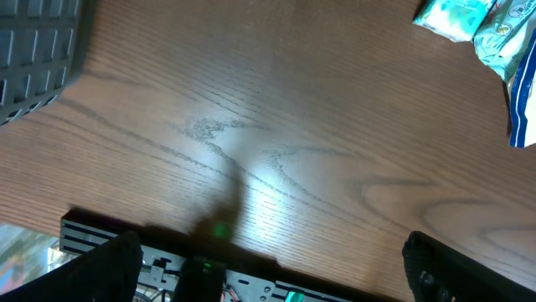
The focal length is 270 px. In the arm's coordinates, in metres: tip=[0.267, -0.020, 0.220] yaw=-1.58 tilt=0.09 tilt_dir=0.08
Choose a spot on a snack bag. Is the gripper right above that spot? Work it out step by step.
Snack bag: at (450, 17)
Spot straight below the gripper: (271, 108)
Offset right in the picture ≈ 0.162 m
Offset up in the picture ≈ 0.093 m
Picture right, in the arm's axes = (cos(yaw), sin(yaw)) = (cos(-1.58), sin(-1.58)) = (-0.009, -1.000)
Picture up, in the arm's axes = (-sin(yaw), cos(yaw)) = (1.000, -0.009)
Move = offset right * picture right + offset up * picture up = 0.162 * (-0.009, -1.000) + 0.093 * (1.000, -0.009) = (0.092, -0.163) m
Target = tip + move = (0.267, -0.020) + (0.092, -0.163) = (0.359, -0.183) m
Distance to move = sqrt(0.092^2 + (-0.163)^2) = 0.187 m
Lined up (within 0.02 m)? 0.187 >= 0.02, so no
